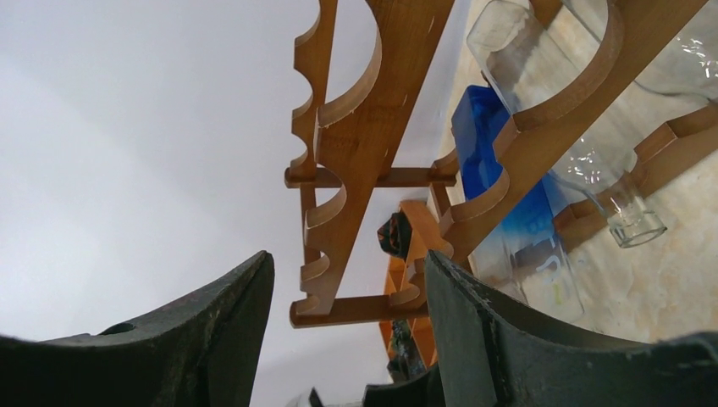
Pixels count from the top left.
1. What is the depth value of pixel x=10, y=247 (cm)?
Maybe 61.6 cm.
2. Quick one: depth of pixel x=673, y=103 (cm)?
Around 26.1 cm.
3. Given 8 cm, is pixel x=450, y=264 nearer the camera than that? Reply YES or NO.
NO
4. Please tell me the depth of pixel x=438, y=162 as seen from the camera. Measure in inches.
Its depth is about 23.0 in.
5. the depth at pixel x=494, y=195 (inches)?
Somewhere near 10.2 in.
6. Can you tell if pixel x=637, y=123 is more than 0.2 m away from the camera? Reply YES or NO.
YES
